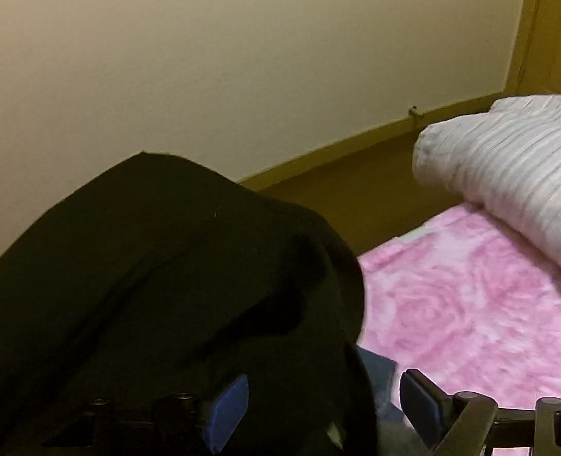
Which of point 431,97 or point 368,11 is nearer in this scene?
point 368,11

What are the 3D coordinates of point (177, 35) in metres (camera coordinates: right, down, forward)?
(-0.264, -0.491, 0.856)

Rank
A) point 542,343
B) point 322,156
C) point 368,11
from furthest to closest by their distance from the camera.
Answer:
point 322,156
point 368,11
point 542,343

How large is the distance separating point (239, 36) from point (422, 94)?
0.80 m

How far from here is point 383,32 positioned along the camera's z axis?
112.0cm

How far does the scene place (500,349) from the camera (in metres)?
0.33

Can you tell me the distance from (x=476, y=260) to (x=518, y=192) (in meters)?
0.10

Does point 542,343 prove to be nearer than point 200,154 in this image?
Yes

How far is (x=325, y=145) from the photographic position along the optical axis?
1332mm

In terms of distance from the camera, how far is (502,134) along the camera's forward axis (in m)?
0.45

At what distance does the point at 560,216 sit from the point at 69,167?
3.475ft

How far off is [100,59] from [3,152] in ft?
1.10

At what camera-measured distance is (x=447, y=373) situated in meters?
0.32

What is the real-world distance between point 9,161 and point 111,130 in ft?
0.97

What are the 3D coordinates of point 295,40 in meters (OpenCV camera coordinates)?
(0.032, -0.547, 1.018)

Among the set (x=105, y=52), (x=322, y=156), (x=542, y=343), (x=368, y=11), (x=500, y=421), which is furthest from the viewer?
(x=322, y=156)

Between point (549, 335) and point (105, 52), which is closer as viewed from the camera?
point (549, 335)

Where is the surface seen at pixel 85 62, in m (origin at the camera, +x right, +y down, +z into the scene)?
(-0.472, -0.413, 0.776)

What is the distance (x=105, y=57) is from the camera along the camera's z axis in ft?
2.62

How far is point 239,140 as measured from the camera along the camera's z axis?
1.15 m

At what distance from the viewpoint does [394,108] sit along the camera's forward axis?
1363mm

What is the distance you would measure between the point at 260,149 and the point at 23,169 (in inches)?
28.45

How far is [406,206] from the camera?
4.173ft
